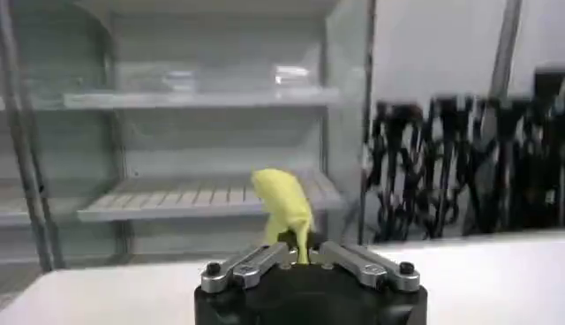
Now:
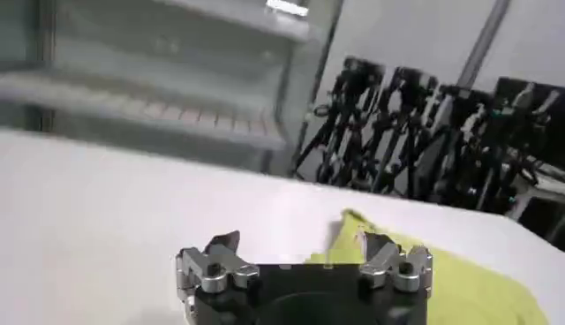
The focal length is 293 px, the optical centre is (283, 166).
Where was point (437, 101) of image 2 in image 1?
[478, 115]
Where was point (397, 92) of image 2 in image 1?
[437, 121]
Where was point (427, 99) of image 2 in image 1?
[468, 117]
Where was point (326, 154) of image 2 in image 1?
[382, 195]
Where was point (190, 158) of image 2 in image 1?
[254, 229]
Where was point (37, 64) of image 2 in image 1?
[116, 180]
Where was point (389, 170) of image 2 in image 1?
[450, 196]
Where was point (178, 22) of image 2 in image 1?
[221, 113]
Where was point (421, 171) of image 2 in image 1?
[483, 188]
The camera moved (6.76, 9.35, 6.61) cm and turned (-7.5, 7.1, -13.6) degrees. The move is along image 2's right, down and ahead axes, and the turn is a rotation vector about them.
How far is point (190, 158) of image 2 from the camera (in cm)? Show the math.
In image 1: (254, 229)
Lens distortion: small
Without the rotation = (254, 229) rotated by (7.5, -7.1, 13.6) degrees = (208, 178)
Parallax in y = 178 − 158 = 20 px
Pixels from centre = 178 − 166 = 12 px
Depth = (focal length × move down − pixels from centre × move ahead) / parallax = (293 × 9.35 − 12 × 6.61) / 20 = (2739.55 − 79.32) / 20 = 2660.23 / 20 = 133.0 cm
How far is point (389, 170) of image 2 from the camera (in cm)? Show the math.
In image 1: (450, 196)
Lens distortion: small
Without the rotation = (450, 196) rotated by (7.5, -7.1, 13.6) degrees = (397, 189)
Parallax in y = 189 − 170 = 19 px
Pixels from centre = 189 − 166 = 23 px
Depth = (focal length × move down − pixels from centre × move ahead) / parallax = (293 × 9.35 − 23 × 6.61) / 19 = (2739.55 − 152.03) / 19 = 2587.52 / 19 = 136.2 cm
